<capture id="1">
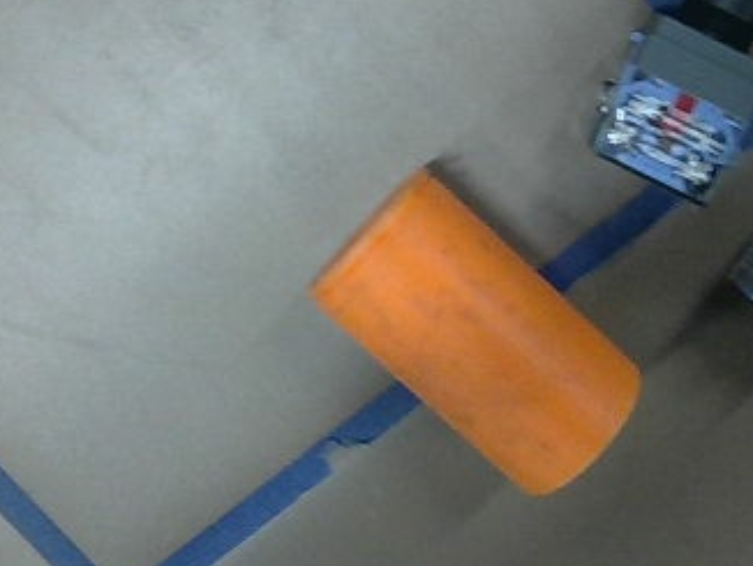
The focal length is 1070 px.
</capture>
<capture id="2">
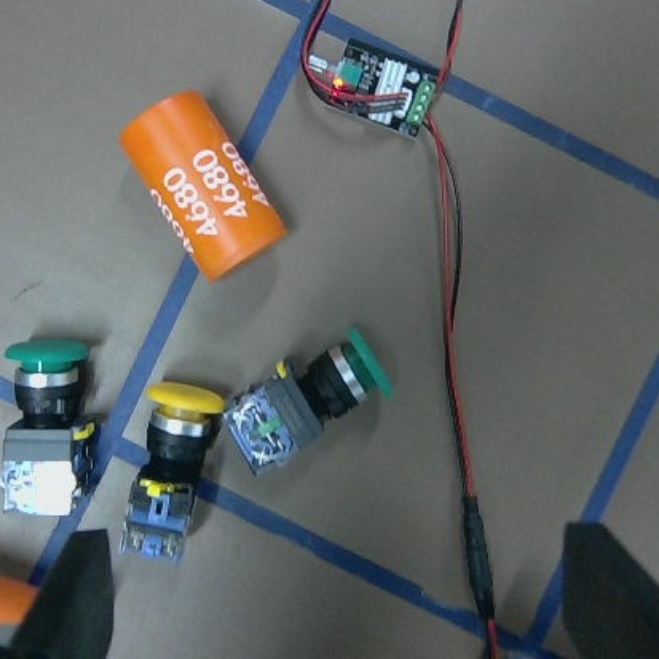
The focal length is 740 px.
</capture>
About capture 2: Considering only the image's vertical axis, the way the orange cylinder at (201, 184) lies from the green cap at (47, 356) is up.
